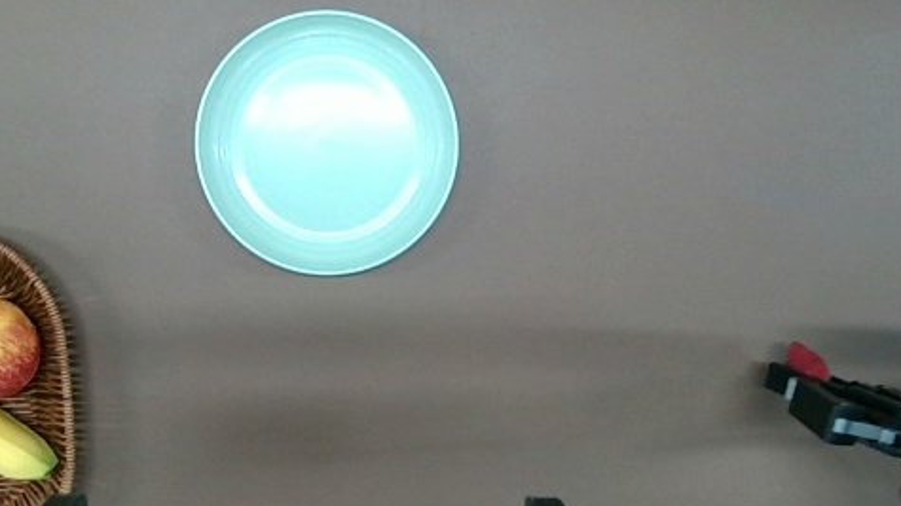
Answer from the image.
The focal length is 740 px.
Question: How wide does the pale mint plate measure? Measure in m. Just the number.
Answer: 0.199

